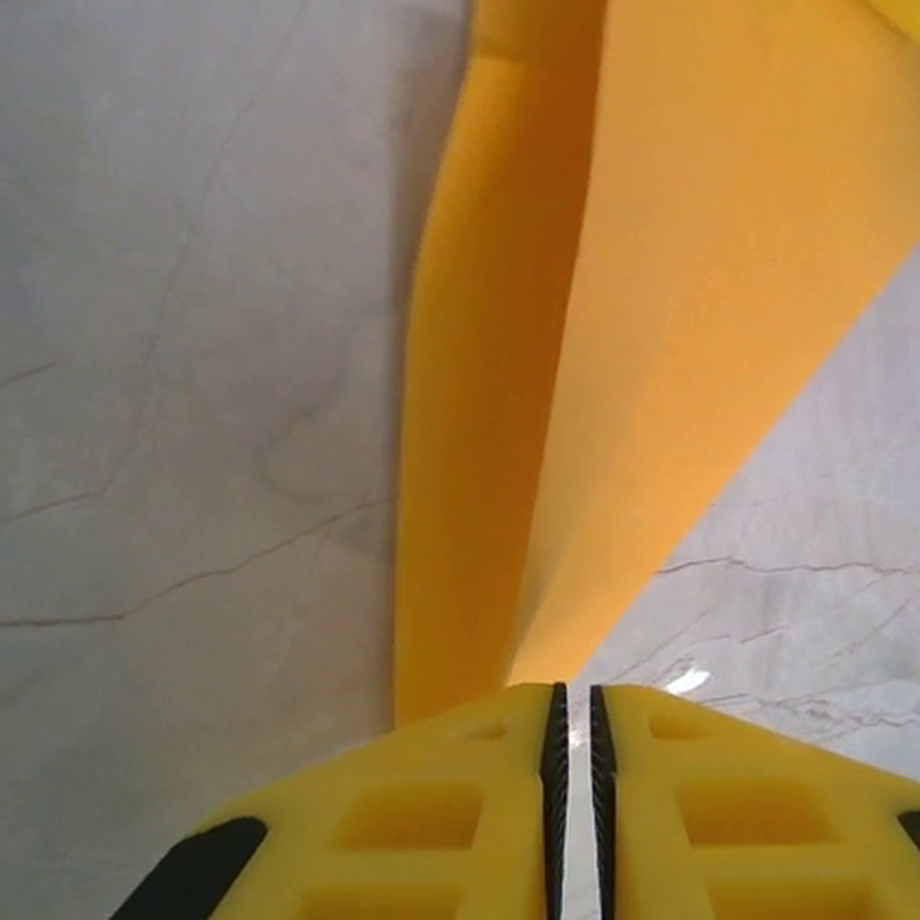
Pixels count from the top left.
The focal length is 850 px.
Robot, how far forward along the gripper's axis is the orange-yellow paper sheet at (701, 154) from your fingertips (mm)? 39 millimetres
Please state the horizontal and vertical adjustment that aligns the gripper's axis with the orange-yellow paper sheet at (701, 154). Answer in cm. 1.5 centimetres to the right; 5.5 centimetres up
